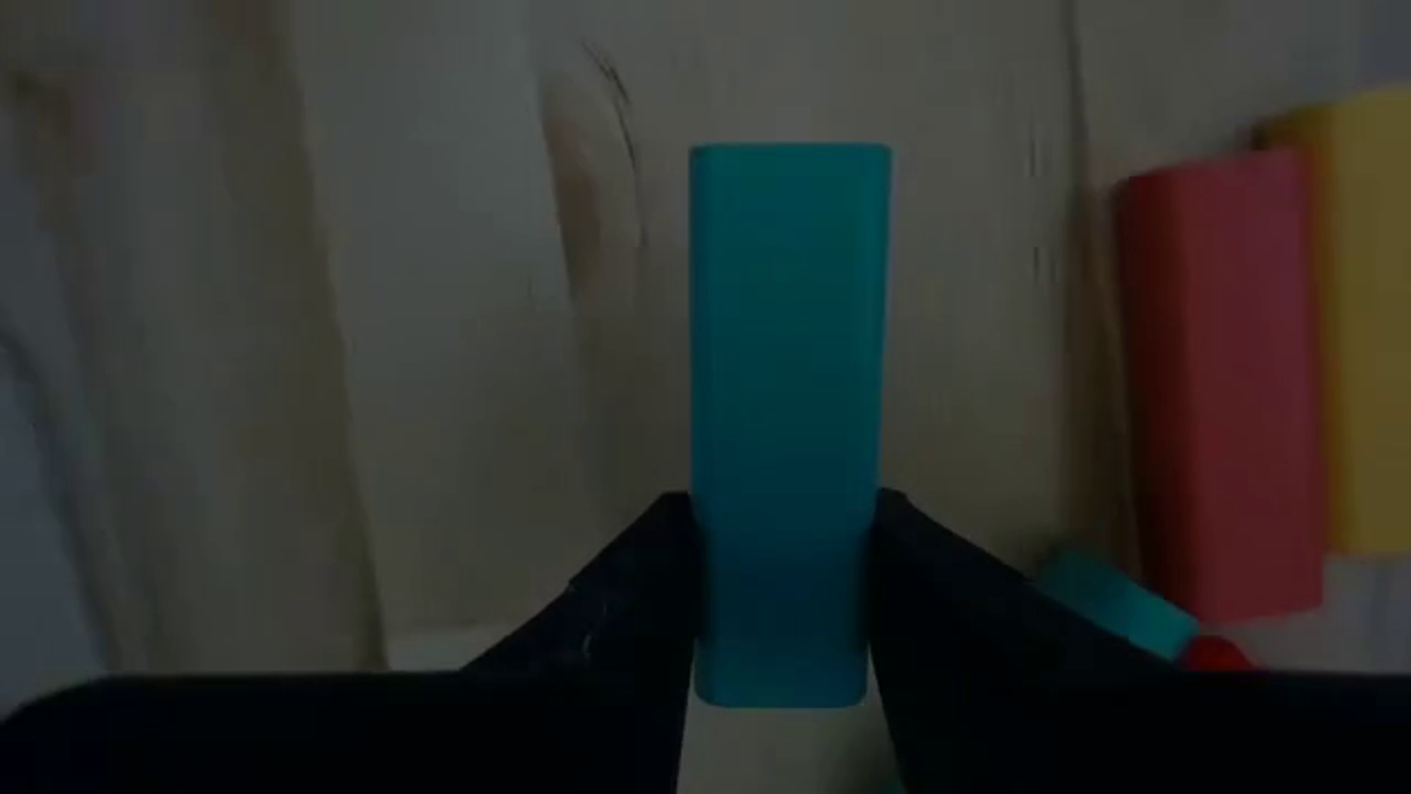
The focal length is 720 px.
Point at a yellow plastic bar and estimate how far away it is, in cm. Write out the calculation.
Position in the image: (1365, 312)
Endpoints: (1340, 100), (1340, 552)
Apparent size = 552 - 100 = 452 px
Actual size: about 7.4 cm
Depth = focal length * actual size / apparent size = 720 * 7.4 / 452 = 11.8 cm
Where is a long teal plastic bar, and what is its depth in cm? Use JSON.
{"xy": [792, 398], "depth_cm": 8.8}
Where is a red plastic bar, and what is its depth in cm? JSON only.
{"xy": [1218, 384], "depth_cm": 11.8}
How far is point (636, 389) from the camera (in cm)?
13.2
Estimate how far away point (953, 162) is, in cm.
12.6
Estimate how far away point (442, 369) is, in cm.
13.2
